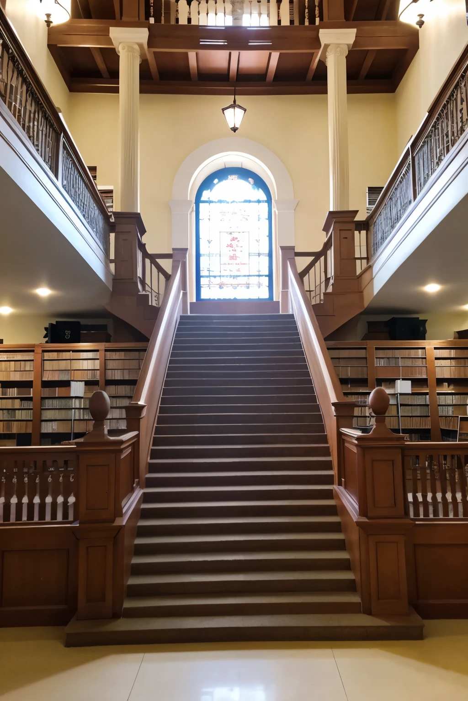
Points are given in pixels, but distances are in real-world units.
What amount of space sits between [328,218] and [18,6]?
17.8 ft

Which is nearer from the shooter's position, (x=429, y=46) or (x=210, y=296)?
(x=429, y=46)

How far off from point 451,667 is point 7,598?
287 centimetres

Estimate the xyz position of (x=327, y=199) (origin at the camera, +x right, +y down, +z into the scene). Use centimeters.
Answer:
(181, -293, 1038)

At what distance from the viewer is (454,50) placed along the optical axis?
763cm

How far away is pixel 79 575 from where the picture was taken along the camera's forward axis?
3566 millimetres

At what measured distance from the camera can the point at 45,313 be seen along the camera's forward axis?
9.02m

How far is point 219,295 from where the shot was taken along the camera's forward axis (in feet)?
35.2

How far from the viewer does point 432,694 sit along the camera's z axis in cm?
280

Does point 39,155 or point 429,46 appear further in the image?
point 429,46

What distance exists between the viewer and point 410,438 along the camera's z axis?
790 centimetres

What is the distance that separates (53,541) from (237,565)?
1323mm

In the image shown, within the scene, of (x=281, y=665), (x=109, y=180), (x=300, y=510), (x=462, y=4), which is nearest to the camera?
(x=281, y=665)

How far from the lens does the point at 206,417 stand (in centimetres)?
569

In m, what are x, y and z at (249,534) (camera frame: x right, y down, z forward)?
(0.12, 1.45, 4.23)

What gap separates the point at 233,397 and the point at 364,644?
10.2ft

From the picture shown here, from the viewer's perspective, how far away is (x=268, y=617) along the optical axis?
353cm

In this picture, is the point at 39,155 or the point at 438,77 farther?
the point at 438,77

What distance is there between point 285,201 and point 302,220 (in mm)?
487

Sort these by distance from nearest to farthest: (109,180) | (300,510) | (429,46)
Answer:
(300,510), (429,46), (109,180)

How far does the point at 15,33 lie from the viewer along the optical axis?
395 cm

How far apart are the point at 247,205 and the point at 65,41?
170 inches

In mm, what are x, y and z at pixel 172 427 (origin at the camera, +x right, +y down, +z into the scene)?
(-638, 798, 5520)
